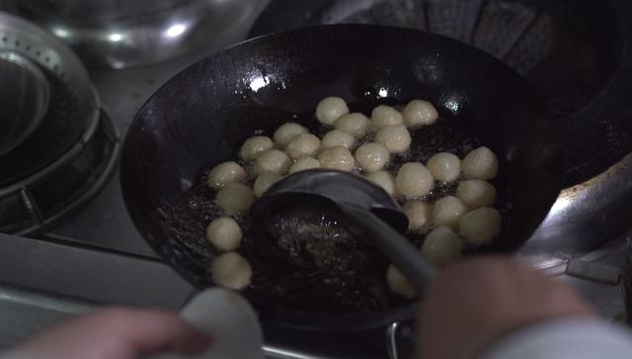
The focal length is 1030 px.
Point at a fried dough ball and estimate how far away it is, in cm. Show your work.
Location: (226, 175)
Edge pixels: (208, 179), (244, 170)
Size in the image = √((244 - 208)² + (179 - 170)²) = 37 px
Physical size ≈ 3.4 cm
Distance = focal length · physical size / size in the image = 1030 · 3.4 / 37 = 94.6 cm
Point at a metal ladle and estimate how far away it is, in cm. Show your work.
Location: (355, 215)
Edge pixels: (283, 179), (435, 270)
Size in the image = √((435 - 283)² + (270 - 179)²) = 177 px
Physical size ≈ 14.4 cm
Distance = focal length · physical size / size in the image = 1030 · 14.4 / 177 = 83.8 cm
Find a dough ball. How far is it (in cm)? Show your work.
Location: (231, 271)
Edge pixels: (211, 264), (251, 277)
Size in the image = √((251 - 211)² + (277 - 264)²) = 42 px
Physical size ≈ 3.5 cm
Distance = focal length · physical size / size in the image = 1030 · 3.5 / 42 = 85.8 cm
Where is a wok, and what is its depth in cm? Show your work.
Location: (295, 93)
Edge pixels: (123, 155), (544, 111)
Size in the image = √((544 - 123)² + (155 - 111)²) = 423 px
Physical size ≈ 40.3 cm
Distance = focal length · physical size / size in the image = 1030 · 40.3 / 423 = 98.1 cm
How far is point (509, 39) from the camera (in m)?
1.205
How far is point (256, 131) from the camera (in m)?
1.016
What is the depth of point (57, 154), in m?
1.053
